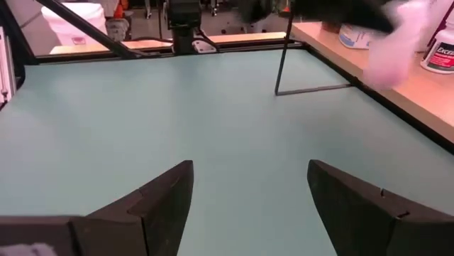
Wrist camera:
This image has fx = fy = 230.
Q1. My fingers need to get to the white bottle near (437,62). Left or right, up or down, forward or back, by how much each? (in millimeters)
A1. 225 mm right, 36 mm up, 171 mm forward

